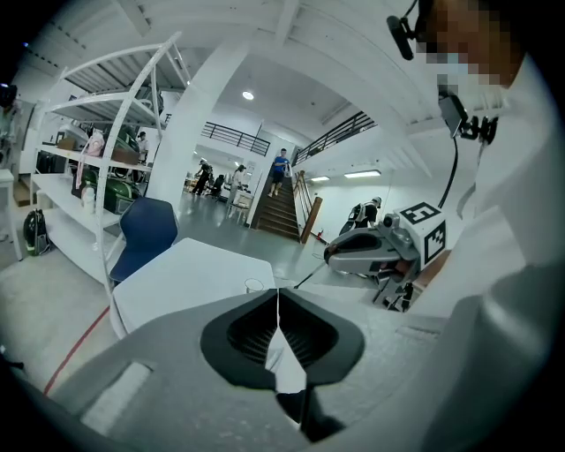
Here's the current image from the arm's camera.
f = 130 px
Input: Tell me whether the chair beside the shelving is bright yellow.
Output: No, the chair beside the shelving is dark blue.
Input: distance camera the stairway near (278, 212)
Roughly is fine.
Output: ~3.8 m
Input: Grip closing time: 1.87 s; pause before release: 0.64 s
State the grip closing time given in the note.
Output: The grip closing time is 1.87 s.
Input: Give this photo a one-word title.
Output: Workspace
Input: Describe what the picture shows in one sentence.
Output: A fisheye view past a dark gripper shows a large white indoor space with shelving, a blue chair, a staircase and several people.
